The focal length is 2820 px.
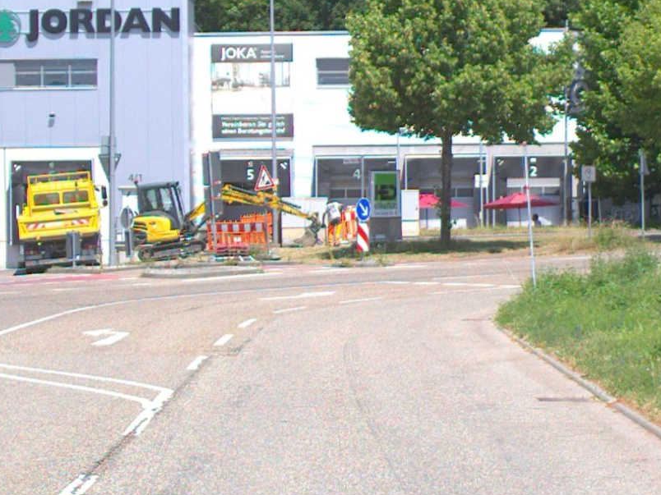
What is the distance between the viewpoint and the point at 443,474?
17035 mm

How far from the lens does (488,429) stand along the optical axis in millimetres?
20395

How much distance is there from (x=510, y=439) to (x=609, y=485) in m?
3.27

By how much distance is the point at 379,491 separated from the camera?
15904 millimetres

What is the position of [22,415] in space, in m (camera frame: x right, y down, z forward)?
(-2.37, 1.29, 21.65)

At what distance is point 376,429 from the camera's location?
20.4 meters

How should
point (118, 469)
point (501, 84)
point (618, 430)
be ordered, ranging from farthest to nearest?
point (501, 84) → point (618, 430) → point (118, 469)

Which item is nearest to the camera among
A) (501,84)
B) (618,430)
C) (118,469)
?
(118,469)

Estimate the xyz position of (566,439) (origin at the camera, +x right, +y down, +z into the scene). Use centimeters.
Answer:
(166, 134, 1979)

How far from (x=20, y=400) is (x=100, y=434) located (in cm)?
386

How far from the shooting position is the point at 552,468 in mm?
17459

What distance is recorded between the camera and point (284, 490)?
15.9m

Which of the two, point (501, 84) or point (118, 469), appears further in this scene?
point (501, 84)

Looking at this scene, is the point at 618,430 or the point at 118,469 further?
the point at 618,430

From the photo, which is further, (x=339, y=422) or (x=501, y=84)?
(x=501, y=84)

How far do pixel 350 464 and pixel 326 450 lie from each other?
1.04 m

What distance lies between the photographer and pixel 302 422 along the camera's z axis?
21.1 metres

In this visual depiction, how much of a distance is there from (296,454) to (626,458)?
7.03 ft

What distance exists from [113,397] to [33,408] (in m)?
1.41

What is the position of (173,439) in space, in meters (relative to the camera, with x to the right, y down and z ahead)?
(-1.08, 1.32, 19.42)

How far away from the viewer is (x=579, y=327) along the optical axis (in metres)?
34.6

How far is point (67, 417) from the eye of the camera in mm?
21647

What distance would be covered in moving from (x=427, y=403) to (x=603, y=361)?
16.5 feet
